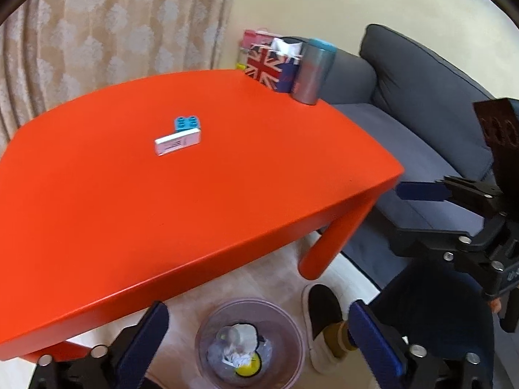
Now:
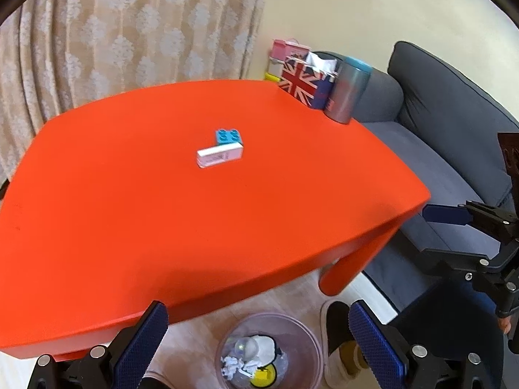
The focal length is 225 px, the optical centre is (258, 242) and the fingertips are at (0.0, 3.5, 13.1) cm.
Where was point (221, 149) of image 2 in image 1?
[178, 135]
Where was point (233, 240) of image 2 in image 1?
[189, 220]
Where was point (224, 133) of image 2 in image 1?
[183, 120]
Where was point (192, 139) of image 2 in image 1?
[152, 129]
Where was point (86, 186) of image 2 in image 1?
[55, 184]
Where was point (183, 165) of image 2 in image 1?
[142, 155]
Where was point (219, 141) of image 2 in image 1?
[177, 128]
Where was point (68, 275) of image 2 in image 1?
[44, 270]
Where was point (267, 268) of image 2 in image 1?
[227, 244]
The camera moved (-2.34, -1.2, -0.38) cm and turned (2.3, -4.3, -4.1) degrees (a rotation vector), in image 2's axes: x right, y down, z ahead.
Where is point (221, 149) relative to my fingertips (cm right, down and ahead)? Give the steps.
Match in image 1: (178, 135)
Lens distortion: too large to triangulate
Depth ≈ 24.7 cm
Right of the camera ≈ -4.4 cm
Down from the camera ≈ -11.0 cm
Offset = (right, down, depth) - fingertips = (-4.4, -11.0, 24.7) - (0.0, 3.5, 13.1) = (-4.4, -14.5, 11.6) cm
Would the fingertips close on that exact spot? no
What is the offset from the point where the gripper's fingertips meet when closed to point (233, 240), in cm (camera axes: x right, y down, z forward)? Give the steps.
Match in image 1: (189, 220)
Lens distortion: too large to triangulate
Depth ≈ 20.0 cm
Right of the camera = (x - centre x) * depth / focal length = (233 - 258) * 20.0 / 225 = -2.2 cm
Down from the camera = (y - centre y) * depth / focal length = (240 - 242) * 20.0 / 225 = -0.2 cm
Offset = (right, down, depth) - fingertips = (-2.2, -0.2, 20.0) - (0.0, 3.5, 13.1) = (-2.2, -3.7, 6.9) cm
Would the fingertips close on that exact spot? no
